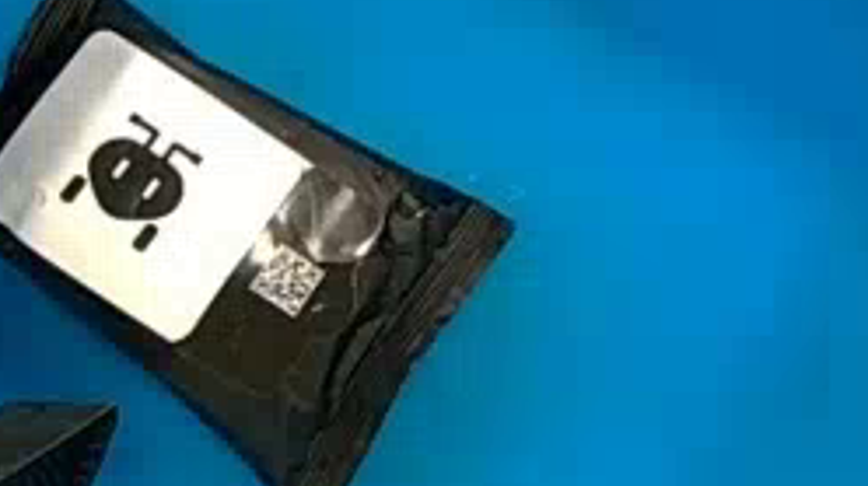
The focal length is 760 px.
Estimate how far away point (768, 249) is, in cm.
20.9
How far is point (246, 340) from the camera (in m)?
0.19
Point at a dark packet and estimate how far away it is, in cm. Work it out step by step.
Location: (267, 256)
Opposite edges: (119, 345), (278, 106)
Size in pixels = √((278 - 119)² + (345 - 106)²) = 287 px
Real size ≈ 7.2 cm
Distance from the camera = focal length × real size / size in pixels = 760 × 7.2 / 287 = 19.1 cm
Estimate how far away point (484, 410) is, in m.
0.20
